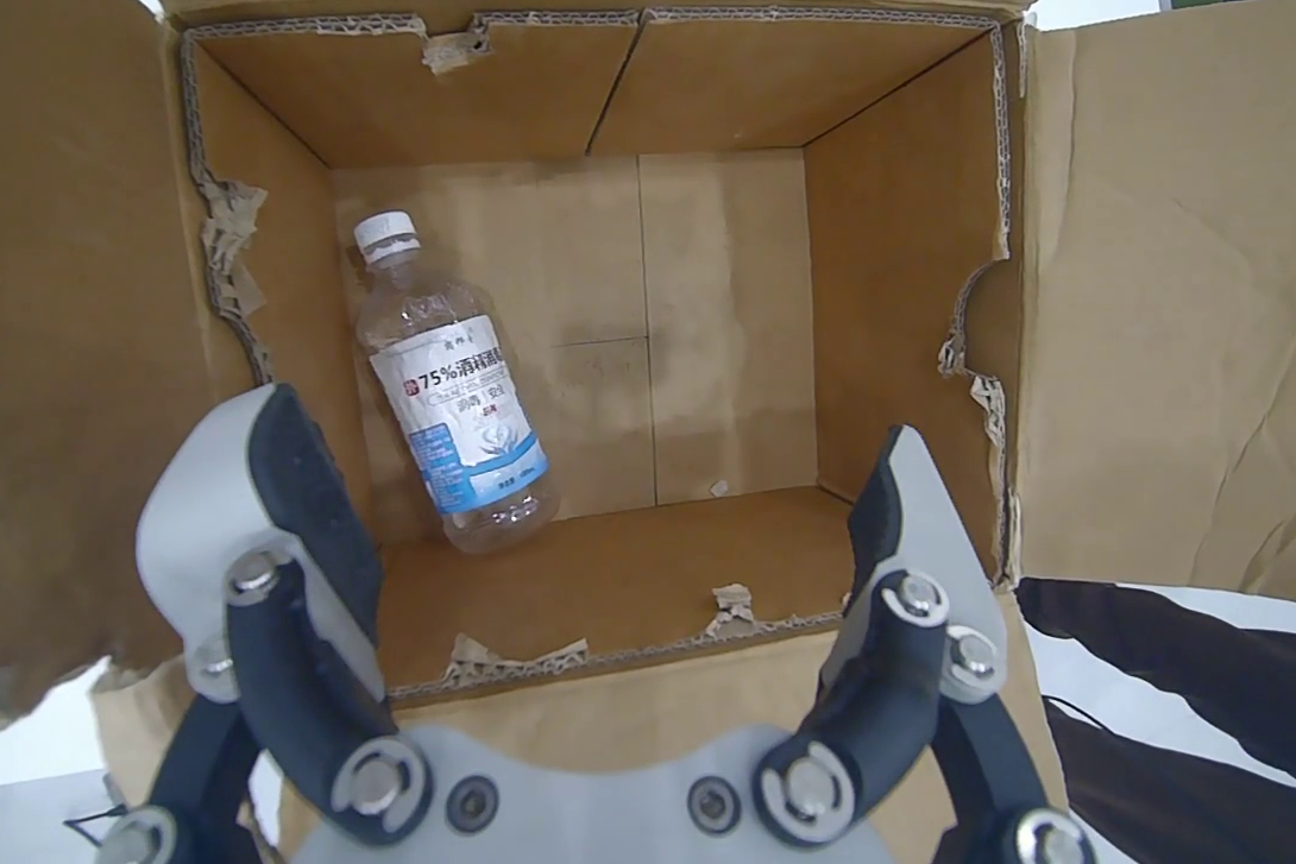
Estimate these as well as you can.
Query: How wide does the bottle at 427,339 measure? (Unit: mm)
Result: About 62 millimeters
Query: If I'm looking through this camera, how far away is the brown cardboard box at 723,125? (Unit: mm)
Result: About 311 millimeters
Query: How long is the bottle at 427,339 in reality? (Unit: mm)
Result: About 180 millimeters
